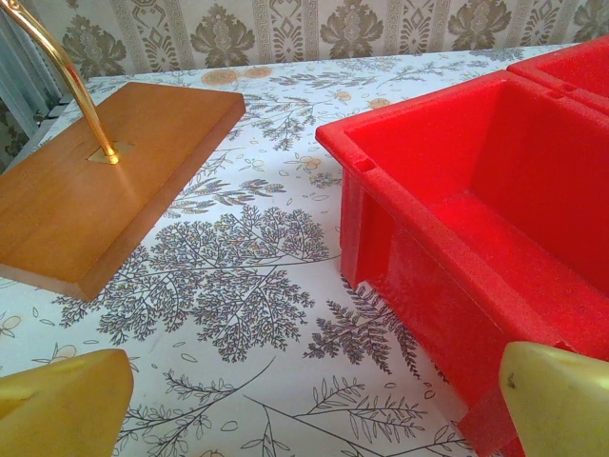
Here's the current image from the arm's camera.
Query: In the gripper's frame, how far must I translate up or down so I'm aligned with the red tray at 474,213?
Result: Down by 2.2 centimetres.
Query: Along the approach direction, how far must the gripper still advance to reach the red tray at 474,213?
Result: Approx. 14.6 centimetres.
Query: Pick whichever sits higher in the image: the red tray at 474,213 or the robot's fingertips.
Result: The red tray at 474,213.
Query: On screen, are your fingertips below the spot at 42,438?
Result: No.
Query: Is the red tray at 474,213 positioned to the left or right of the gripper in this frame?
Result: Right.
